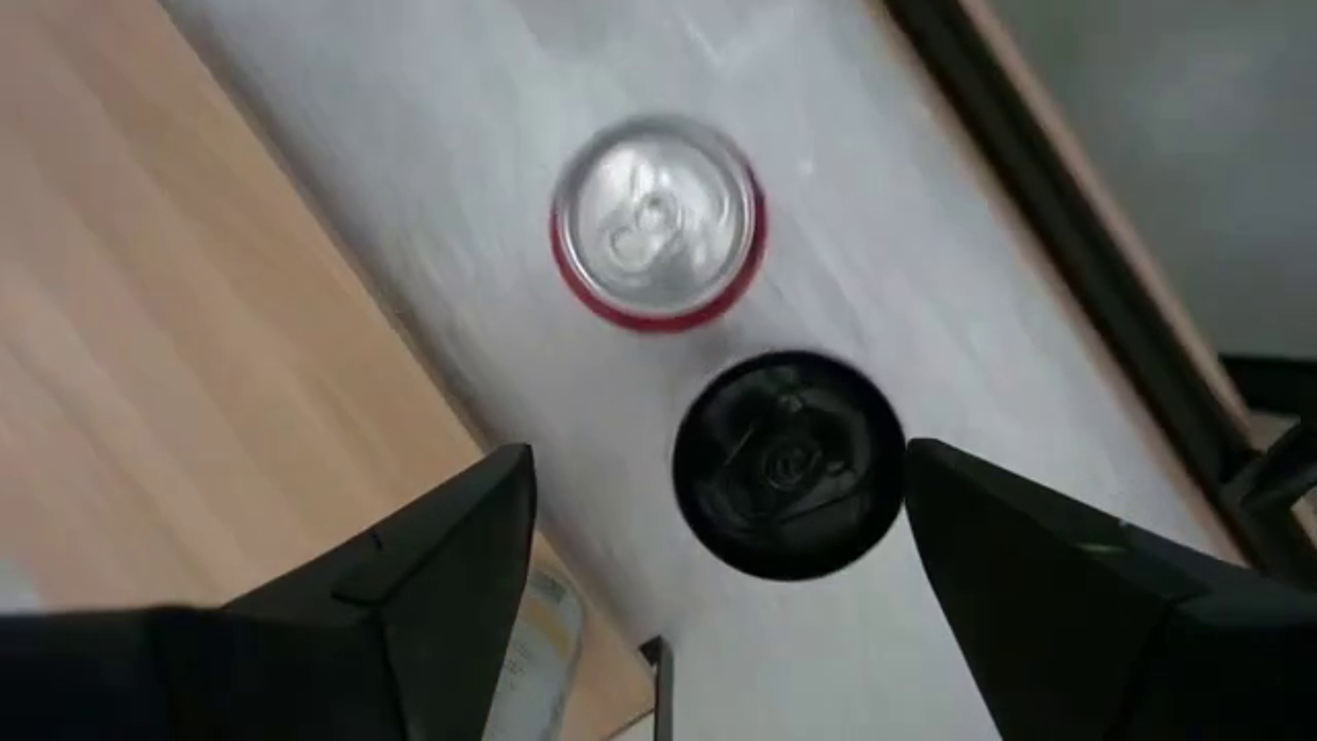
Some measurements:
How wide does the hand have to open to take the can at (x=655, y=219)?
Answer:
roughly 5.9 cm
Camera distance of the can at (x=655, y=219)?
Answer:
roughly 18.5 cm
